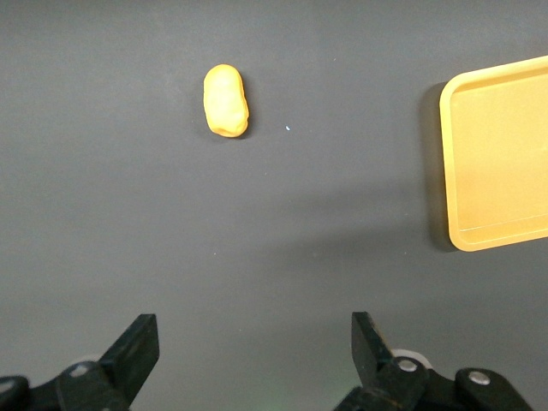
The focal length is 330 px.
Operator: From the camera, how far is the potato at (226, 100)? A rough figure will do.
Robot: Roughly 430 mm
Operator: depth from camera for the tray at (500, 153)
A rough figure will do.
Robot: Roughly 500 mm
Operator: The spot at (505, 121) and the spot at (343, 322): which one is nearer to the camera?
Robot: The spot at (505, 121)
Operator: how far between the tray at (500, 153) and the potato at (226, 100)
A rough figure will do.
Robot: Roughly 415 mm
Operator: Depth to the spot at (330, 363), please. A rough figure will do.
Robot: Roughly 587 mm
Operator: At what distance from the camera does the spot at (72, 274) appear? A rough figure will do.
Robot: Roughly 535 mm
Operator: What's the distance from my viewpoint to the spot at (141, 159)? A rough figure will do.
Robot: Roughly 493 mm
